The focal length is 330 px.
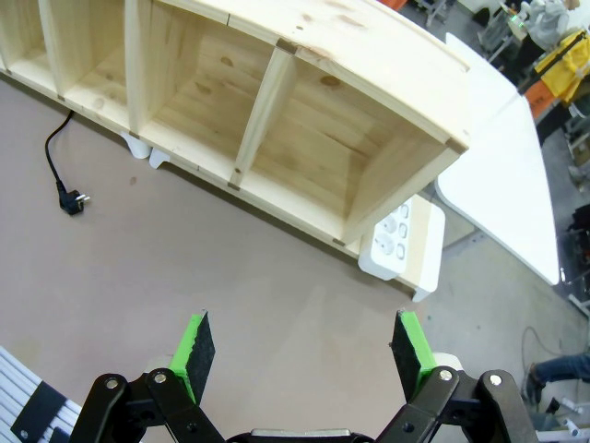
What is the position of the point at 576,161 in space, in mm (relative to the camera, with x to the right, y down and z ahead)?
(4051, -986, 3610)

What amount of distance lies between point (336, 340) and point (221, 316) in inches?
7.56

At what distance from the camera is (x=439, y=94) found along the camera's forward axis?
321mm

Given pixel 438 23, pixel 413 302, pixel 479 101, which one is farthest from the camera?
pixel 438 23

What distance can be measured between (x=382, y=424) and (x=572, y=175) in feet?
15.642

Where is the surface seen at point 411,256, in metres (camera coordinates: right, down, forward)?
(0.207, 0.051, 0.592)

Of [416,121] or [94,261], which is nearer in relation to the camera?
[416,121]

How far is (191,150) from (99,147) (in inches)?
7.60

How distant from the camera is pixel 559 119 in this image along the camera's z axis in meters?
2.841

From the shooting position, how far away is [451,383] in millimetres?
85

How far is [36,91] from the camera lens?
50.6 centimetres

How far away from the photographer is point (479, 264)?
202.3cm

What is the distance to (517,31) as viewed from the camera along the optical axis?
3.076 m

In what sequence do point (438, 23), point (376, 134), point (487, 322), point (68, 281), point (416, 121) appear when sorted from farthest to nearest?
point (438, 23)
point (487, 322)
point (376, 134)
point (68, 281)
point (416, 121)

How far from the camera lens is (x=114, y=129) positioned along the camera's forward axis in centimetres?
48.8

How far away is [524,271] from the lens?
2.193 meters

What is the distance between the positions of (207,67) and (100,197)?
0.971 feet

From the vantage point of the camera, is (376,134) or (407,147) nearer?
(407,147)

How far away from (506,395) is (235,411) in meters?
0.442

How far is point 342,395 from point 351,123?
45.6 centimetres

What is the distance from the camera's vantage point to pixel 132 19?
0.296 metres

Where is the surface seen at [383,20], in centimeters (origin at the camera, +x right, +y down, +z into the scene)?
(10.7, -26.3, 35.9)
